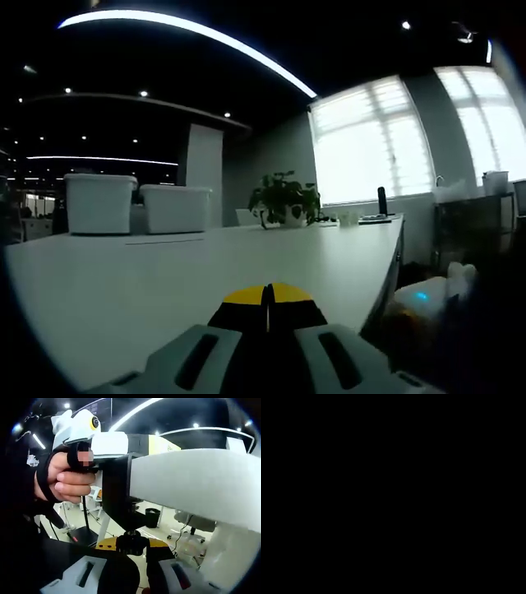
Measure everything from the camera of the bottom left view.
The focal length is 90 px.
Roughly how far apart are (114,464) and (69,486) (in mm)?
72

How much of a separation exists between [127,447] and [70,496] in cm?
9.9

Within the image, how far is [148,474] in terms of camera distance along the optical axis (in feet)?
0.133

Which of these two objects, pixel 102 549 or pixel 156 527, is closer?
pixel 102 549

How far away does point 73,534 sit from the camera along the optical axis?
82.0cm

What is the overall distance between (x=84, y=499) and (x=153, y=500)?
0.980m

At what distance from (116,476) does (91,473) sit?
6.3 cm

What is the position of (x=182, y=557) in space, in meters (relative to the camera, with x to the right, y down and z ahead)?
(0.527, 0.680, 0.657)

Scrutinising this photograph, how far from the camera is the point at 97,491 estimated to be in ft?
4.884

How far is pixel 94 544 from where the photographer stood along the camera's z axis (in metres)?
0.772

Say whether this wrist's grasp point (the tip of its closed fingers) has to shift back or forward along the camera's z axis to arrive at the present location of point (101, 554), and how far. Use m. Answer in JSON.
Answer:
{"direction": "back", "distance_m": 0.065}

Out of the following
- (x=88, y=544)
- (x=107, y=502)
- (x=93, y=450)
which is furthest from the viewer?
(x=88, y=544)

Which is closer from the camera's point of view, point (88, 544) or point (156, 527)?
point (88, 544)

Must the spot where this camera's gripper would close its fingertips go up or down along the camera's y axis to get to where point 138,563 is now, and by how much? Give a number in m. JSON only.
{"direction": "down", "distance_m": 0.602}

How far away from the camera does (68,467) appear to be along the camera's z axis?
0.073 metres

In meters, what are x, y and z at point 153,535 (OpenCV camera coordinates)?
(0.299, 0.596, 1.191)

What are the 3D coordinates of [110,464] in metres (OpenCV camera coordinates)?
(-0.021, -0.028, 0.071)

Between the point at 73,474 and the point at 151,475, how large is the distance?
9.5 centimetres

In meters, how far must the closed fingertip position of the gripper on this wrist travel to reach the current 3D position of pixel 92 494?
1.592

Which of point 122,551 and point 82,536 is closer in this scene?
point 122,551

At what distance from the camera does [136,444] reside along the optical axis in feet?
0.218

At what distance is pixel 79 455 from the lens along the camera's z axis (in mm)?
62

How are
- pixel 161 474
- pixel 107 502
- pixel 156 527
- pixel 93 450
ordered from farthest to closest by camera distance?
pixel 156 527, pixel 107 502, pixel 93 450, pixel 161 474

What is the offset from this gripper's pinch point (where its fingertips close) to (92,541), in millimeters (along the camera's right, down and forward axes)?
(-491, 468, 684)

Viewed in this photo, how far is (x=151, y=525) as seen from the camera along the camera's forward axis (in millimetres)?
1446

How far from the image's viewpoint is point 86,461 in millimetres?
69

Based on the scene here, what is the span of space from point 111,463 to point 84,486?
0.202 ft
